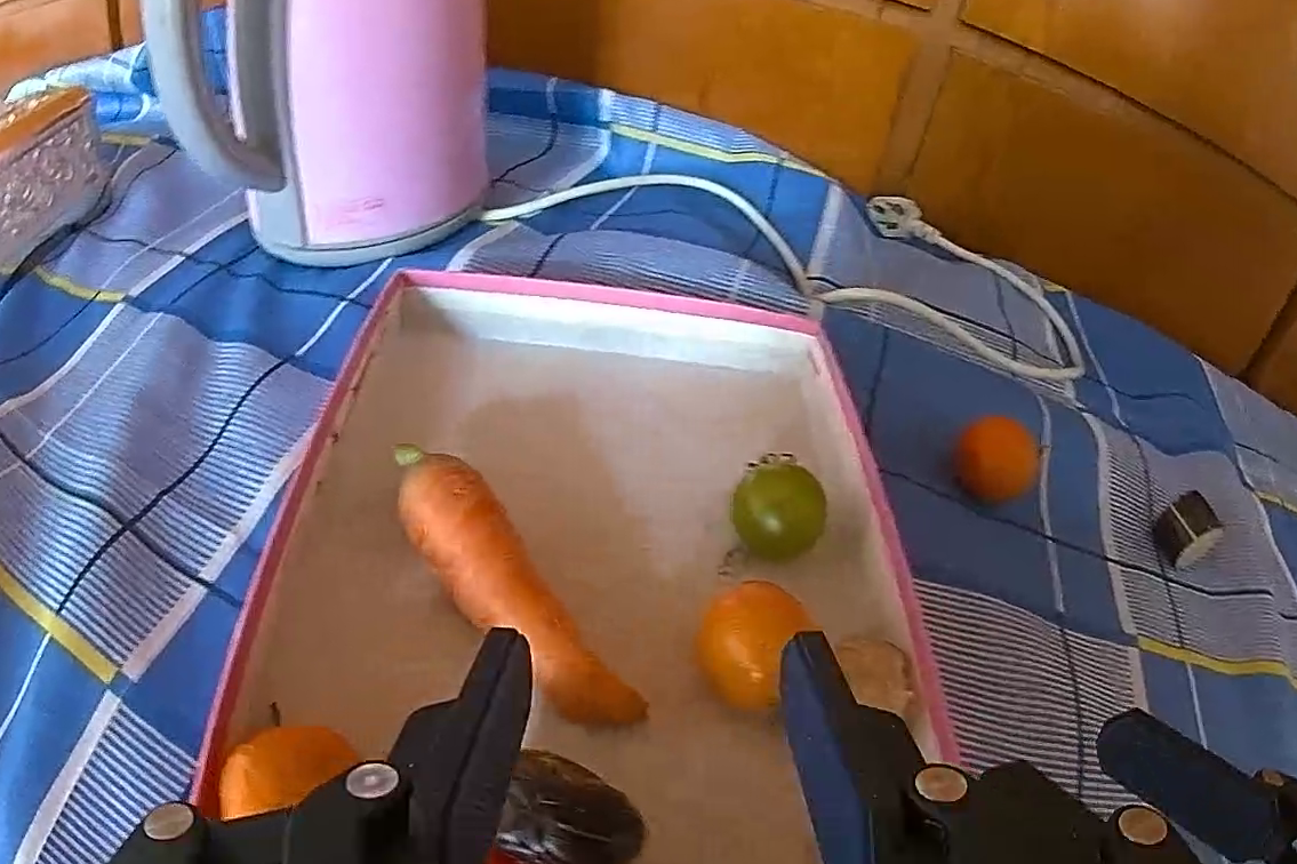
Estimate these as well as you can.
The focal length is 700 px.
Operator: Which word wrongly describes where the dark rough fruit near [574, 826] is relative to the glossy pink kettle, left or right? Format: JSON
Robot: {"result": "left"}
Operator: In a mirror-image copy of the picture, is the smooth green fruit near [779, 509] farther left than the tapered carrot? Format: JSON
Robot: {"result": "yes"}
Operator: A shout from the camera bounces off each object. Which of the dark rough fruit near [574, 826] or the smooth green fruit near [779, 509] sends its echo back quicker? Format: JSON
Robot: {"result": "the dark rough fruit"}
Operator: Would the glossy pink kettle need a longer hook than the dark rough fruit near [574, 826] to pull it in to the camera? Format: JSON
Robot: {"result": "yes"}
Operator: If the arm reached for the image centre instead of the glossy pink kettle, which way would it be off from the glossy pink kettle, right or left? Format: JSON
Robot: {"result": "right"}
